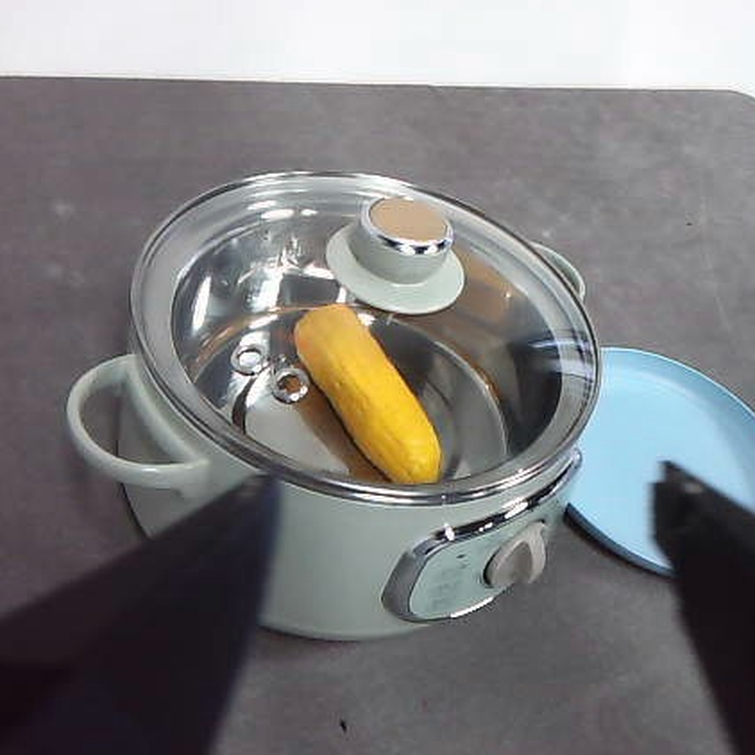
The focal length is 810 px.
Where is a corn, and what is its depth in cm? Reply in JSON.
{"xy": [364, 392], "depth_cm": 45.6}
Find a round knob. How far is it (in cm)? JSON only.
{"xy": [398, 238], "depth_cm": 38.0}
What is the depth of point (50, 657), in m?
0.07
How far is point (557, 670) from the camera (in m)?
0.45
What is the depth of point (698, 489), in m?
0.12
